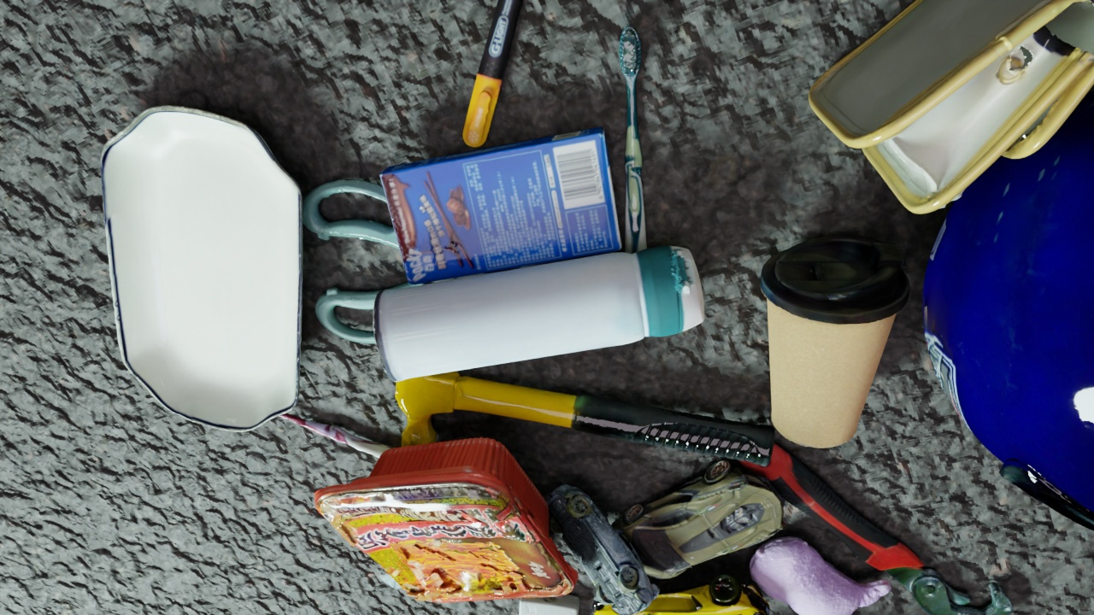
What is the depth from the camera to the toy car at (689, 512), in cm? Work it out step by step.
Edge pixels: (638, 556), (768, 485)
True size across the line of sight ~ 12.3 cm
Size in pixels = sqrt((768 - 638)**2 + (556 - 485)**2) = 148 px
Focal length ~ 780 px
Distance = focal length * true size / size in pixels = 780 * 12.3 / 148 = 64.8 cm
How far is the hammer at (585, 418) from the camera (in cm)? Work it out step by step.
Edge pixels: (399, 406), (771, 430)
True size across the line of sight ~ 29.5 cm
Size in pixels = sqrt((771 - 399)**2 + (430 - 406)**2) = 373 px
Distance = focal length * true size / size in pixels = 780 * 29.5 / 373 = 61.7 cm
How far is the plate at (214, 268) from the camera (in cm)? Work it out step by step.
Edge pixels: (197, 110), (212, 426)
True size across the line of sight ~ 24.8 cm
Size in pixels = sqrt((212 - 197)**2 + (426 - 110)**2) = 316 px
Distance = focal length * true size / size in pixels = 780 * 24.8 / 316 = 61.2 cm
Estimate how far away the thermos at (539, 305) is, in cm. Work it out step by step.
Edge pixels: (376, 337), (701, 284)
True size across the line of sight ~ 23.2 cm
Size in pixels = sqrt((701 - 376)**2 + (337 - 284)**2) = 329 px
Distance = focal length * true size / size in pixels = 780 * 23.2 / 329 = 55.0 cm
